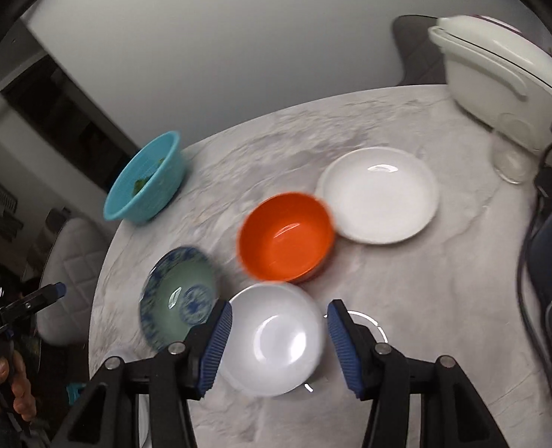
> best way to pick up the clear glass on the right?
Gently, by its sides
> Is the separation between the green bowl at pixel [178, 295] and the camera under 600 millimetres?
yep
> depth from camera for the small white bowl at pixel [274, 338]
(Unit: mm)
229 millimetres
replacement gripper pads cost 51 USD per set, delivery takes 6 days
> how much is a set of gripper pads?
A set of gripper pads costs 51 USD.
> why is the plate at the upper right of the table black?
That plate is white, not black.
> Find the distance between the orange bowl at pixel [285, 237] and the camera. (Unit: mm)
286 millimetres
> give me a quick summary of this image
Several bowls and a white plate sit on a pale marbled tabletop, with black gripper fingers at the bottom and part of another gripper and a hand at the left edge.
